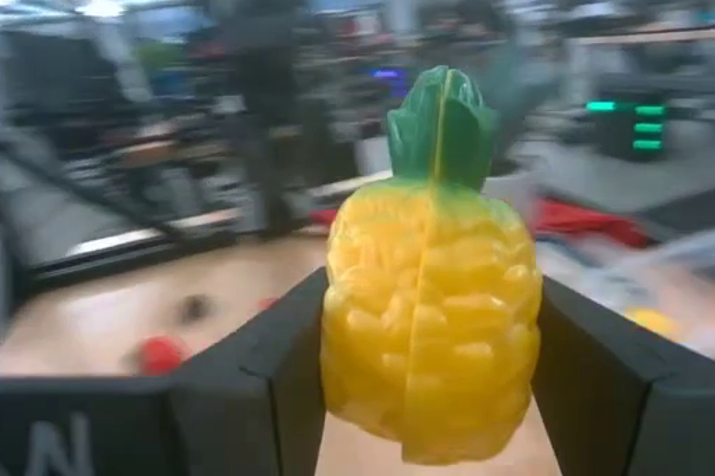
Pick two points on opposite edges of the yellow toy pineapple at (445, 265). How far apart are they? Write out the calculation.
Real size ≈ 4.1 cm
Opposite edges: (326, 262), (537, 268)
Apparent size = √((537 - 326)² + (268 - 262)²) = 211 px
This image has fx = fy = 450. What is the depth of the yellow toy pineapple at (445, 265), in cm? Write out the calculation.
Depth = focal length · real size / apparent size = 450 · 4.1 / 211 = 8.7 cm
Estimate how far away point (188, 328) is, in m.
0.48
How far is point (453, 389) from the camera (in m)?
0.08
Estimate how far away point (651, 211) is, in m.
2.51
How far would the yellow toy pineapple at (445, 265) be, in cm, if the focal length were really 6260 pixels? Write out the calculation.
Depth = focal length · real size / apparent size = 6260 · 4.1 / 211 = 121.6 cm
